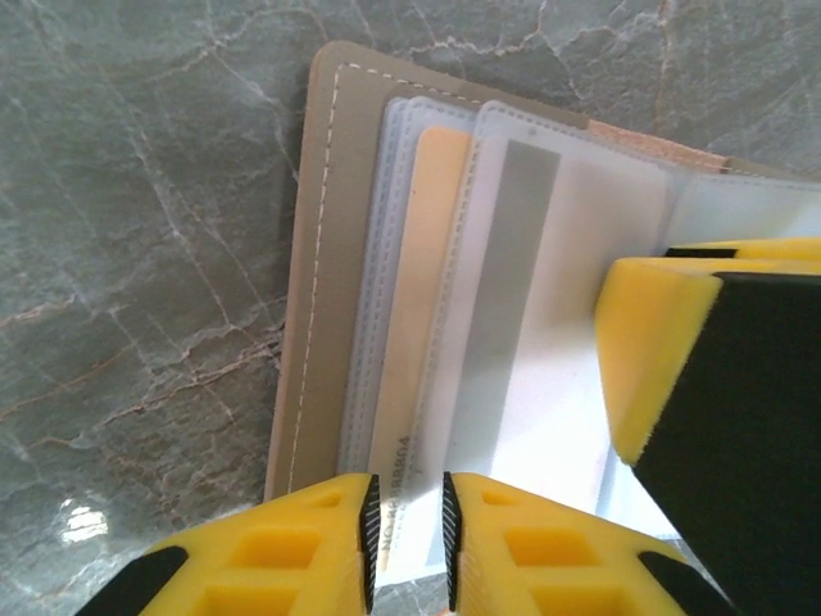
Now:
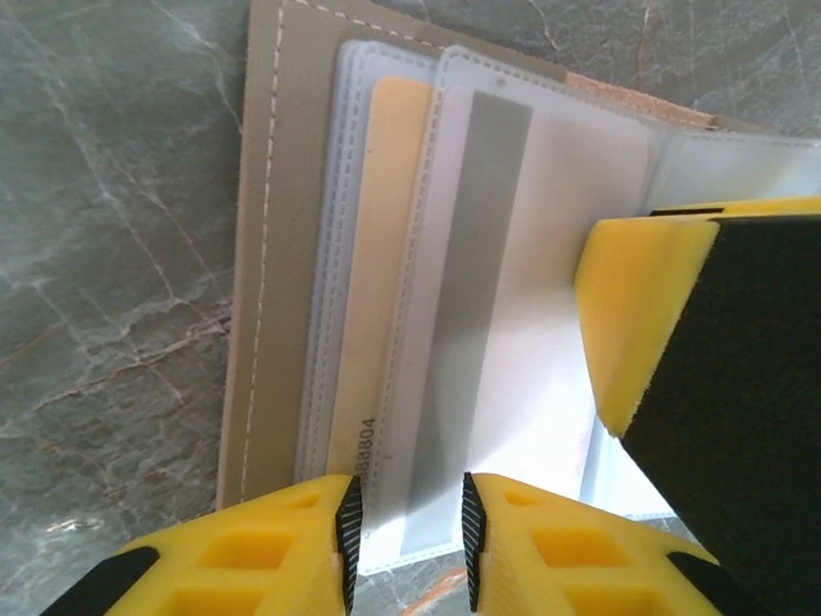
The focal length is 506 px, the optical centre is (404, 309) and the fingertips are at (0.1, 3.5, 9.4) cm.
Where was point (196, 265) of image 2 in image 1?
[250, 295]
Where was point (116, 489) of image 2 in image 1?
[169, 498]
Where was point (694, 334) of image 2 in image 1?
[699, 377]
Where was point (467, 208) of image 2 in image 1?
[499, 244]
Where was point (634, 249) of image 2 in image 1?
[649, 286]
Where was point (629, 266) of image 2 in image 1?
[644, 301]
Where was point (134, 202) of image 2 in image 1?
[198, 238]
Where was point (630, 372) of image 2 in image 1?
[642, 407]
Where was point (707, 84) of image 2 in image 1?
[721, 127]
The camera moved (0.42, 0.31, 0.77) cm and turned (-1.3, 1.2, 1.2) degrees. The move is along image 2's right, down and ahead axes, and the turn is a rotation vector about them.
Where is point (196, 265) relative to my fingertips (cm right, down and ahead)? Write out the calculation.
Match in image 1: (250, 295)
Lens distortion: small
Without the rotation = (250, 295) rotated by (1.3, -1.2, -1.2) degrees = (238, 287)
Parallax in x = 238 − 196 = 42 px
Pixels from centre = 238 − 404 = -166 px
Depth = (focal length × move right − pixels from centre × move ahead) / parallax = (506 × 0.42 − (-166) × 0.77) / 42 = (212.52 − (-127.82)) / 42 = 340.34 / 42 = 8.1 cm
Right of the camera = (x − centre x) × depth / focal length = (196 − 404) × 8.1 / 506 = -3.3 cm
Down from the camera = (y − centre y) × depth / focal length = (265 − 309) × 8.1 / 506 = -0.7 cm
Offset = (right, down, depth) − fingertips = (-3.3, -0.7, 8.1) − (0.1, 3.5, 9.4) = (-3.4, -4.2, -1.3) cm
Would the fingertips close on that exact spot? no
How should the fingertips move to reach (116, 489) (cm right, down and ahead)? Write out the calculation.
Match in image 1: (169, 498)
Lens distortion: small
Without the rotation = (169, 498) rotated by (1.3, -1.2, -1.2) degrees = (162, 492)
Parallax in x = 162 − 116 = 46 px
Pixels from centre = 162 − 404 = -242 px
Depth = (focal length × move right − pixels from centre × move ahead) / parallax = (506 × 0.42 − (-242) × 0.77) / 46 = (212.52 − (-186.34)) / 46 = 398.86 / 46 = 8.7 cm
Right of the camera = (x − centre x) × depth / focal length = (116 − 404) × 8.7 / 506 = -5.0 cm
Down from the camera = (y − centre y) × depth / focal length = (489 − 309) × 8.7 / 506 = 3.1 cm
Offset = (right, down, depth) − fingertips = (-5.0, 3.1, 8.7) − (0.1, 3.5, 9.4) = (-5.1, -0.4, -0.7) cm
Would the fingertips close on that exact spot? no
